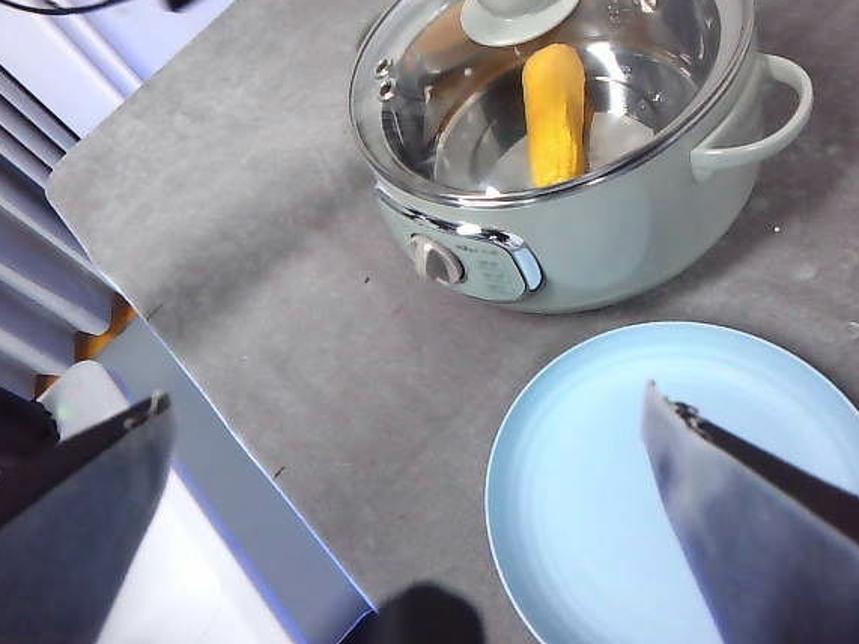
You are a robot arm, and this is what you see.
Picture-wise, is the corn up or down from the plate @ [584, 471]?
up
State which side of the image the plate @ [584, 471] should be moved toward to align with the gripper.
left
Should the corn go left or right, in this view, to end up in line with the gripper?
left
